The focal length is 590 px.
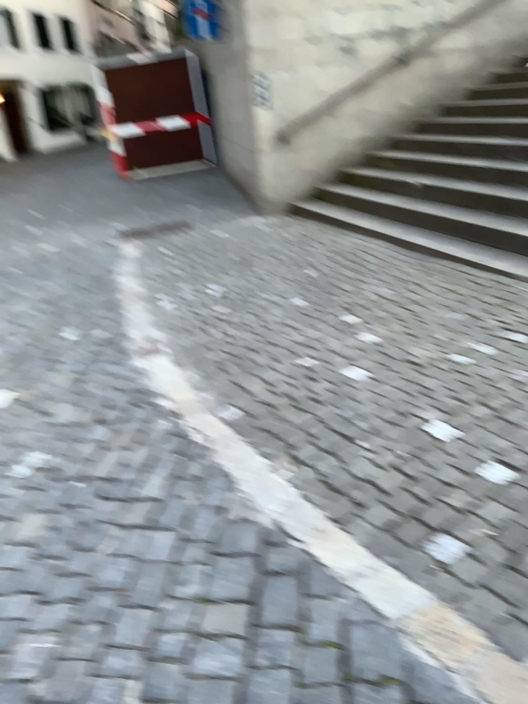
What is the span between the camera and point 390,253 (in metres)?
4.80

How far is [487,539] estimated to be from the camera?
73.7 inches

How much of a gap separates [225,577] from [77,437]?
4.22 ft

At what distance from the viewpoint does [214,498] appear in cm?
223

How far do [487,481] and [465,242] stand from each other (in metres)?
3.22

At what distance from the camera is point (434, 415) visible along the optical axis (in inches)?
99.3

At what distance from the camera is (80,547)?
2.06 meters

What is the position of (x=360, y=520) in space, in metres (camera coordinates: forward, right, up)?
(1.99, 0.33, -0.59)

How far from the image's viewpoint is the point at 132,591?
1835mm

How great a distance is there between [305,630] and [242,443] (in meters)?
1.02

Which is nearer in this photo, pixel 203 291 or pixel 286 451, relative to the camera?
pixel 286 451

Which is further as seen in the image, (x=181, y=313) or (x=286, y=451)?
(x=181, y=313)

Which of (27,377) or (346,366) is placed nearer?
(346,366)

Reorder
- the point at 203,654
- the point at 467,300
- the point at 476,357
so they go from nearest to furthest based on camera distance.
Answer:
the point at 203,654 < the point at 476,357 < the point at 467,300

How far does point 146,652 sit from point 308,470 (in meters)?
0.94

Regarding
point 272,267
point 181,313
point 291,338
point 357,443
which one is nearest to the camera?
point 357,443

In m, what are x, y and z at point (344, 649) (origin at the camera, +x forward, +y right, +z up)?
(1.54, 0.21, -0.80)

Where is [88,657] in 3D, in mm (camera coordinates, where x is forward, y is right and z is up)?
(1618, -480, -859)

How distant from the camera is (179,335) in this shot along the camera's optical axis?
3.86 meters

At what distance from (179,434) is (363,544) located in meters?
1.13

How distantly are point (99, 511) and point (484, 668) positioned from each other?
1.41m

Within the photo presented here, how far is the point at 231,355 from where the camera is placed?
11.4ft

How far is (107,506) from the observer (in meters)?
2.26
